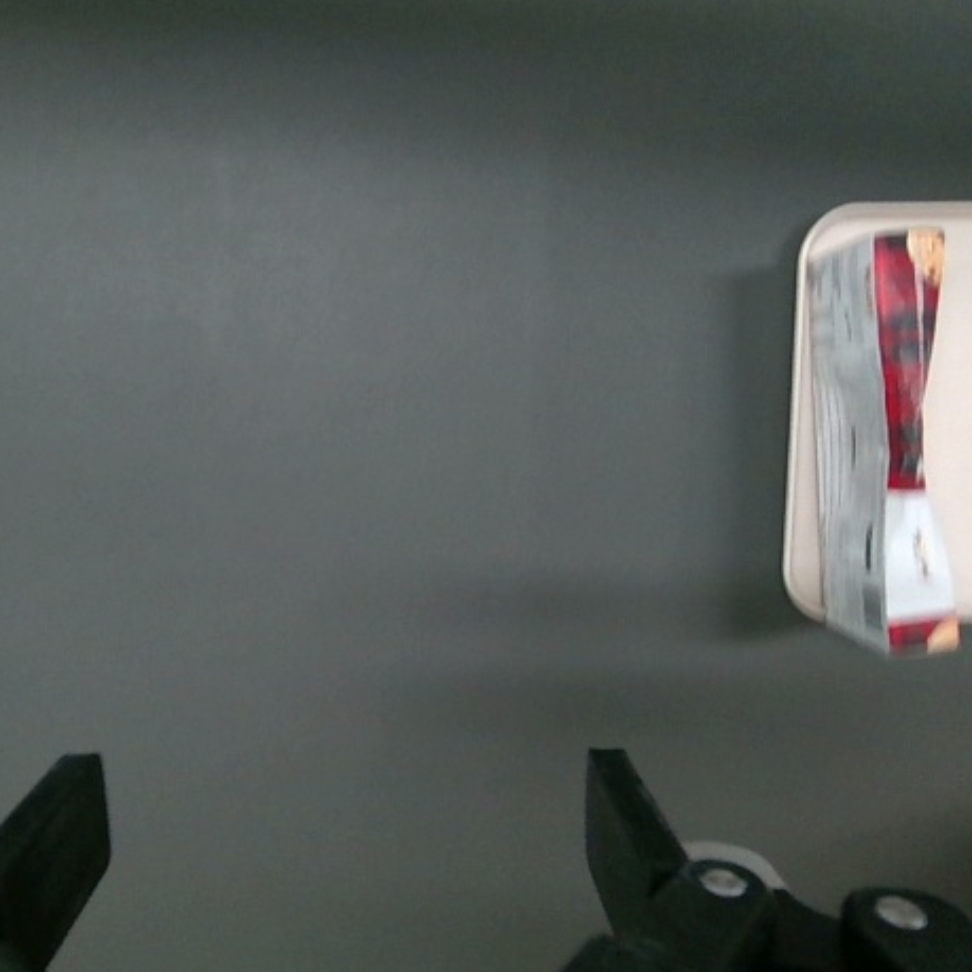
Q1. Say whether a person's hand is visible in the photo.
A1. No, no hand is visible.

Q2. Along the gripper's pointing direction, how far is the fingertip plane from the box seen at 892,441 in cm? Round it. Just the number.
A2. 31

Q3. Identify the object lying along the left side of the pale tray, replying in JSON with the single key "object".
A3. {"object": "red, white and silver package"}

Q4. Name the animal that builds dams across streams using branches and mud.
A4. The beaver builds dams across streams using branches and mud.

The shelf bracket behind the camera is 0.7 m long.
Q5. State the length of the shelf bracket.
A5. The shelf bracket is 0.7 m long.

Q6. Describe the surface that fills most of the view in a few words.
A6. A plain dark grey surface

